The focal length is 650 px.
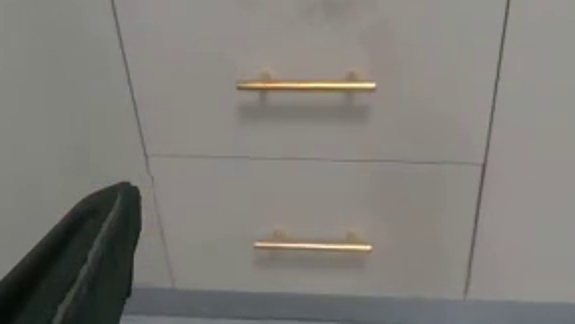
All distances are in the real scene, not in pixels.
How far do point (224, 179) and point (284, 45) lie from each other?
0.210 m

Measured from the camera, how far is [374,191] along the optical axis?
2.783ft

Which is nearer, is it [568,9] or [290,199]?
[568,9]

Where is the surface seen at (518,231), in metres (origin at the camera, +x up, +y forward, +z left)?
(-0.094, 0.862, -0.314)

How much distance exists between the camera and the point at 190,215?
2.983 ft

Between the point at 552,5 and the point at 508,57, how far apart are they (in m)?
0.071

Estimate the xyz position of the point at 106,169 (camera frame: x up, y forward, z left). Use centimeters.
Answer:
(-1.1, 87.5, 23.4)

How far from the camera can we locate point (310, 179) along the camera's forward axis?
0.849 m

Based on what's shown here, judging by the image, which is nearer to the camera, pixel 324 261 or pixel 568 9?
pixel 568 9

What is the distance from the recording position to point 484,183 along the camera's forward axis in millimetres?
826

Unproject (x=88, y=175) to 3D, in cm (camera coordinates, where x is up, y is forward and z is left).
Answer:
(-1.9, 88.6, 26.0)

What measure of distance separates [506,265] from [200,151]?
1.484 feet

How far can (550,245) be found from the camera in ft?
2.859

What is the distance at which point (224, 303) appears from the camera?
1012mm

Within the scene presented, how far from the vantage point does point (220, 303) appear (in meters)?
1.013

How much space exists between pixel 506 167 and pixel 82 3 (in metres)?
0.531

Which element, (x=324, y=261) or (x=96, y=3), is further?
(x=324, y=261)

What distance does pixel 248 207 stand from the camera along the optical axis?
890mm

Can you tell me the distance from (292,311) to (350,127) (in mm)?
344

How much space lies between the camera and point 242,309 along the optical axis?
101.0 cm

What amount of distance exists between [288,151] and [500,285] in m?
0.379
